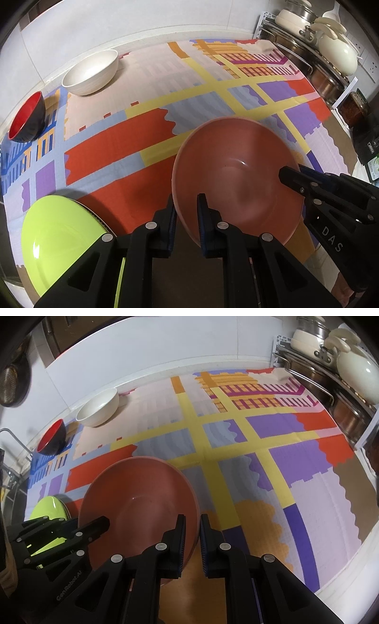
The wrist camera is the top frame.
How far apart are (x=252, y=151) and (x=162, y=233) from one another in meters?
0.119

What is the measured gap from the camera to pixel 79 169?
158mm

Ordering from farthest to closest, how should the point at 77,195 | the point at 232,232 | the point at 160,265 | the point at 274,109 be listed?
the point at 274,109
the point at 77,195
the point at 160,265
the point at 232,232

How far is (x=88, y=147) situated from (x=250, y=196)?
0.216 meters

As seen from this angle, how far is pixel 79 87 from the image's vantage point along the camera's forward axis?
6.68 inches

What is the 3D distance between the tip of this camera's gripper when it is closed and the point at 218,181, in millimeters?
37

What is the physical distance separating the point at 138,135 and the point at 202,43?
0.332 meters

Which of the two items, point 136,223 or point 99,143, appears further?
point 99,143

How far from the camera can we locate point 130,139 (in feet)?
0.589

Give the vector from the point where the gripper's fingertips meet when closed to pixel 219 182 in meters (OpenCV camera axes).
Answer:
(0.033, -0.013, 0.015)

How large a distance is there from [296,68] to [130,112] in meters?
0.511

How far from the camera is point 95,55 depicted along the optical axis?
20.7 cm

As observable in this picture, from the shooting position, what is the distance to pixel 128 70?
24.5cm

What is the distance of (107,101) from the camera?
206 millimetres

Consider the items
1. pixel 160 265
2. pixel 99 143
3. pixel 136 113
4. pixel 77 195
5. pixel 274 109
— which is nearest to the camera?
pixel 160 265

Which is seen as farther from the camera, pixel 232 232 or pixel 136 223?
pixel 136 223

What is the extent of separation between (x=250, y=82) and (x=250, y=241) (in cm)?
29.2

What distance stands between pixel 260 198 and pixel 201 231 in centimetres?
9.4

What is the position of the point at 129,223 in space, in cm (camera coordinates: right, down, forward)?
(-6.3, 6.7, 13.9)

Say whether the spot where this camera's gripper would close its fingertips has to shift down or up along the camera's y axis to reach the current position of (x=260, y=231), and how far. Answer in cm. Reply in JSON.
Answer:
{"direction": "down", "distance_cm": 3.5}

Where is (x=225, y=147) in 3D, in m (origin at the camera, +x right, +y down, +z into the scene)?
(0.037, -0.013, 0.143)

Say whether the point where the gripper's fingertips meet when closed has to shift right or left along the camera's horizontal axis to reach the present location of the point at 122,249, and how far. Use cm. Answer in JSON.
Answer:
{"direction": "left", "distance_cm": 3.4}

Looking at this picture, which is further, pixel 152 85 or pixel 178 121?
pixel 152 85

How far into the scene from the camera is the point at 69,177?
15.2 cm

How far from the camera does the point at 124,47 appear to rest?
250 millimetres

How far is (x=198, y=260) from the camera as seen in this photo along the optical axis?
0.127 meters

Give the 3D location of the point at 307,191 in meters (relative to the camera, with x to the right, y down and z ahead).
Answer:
(0.091, 0.024, 0.081)
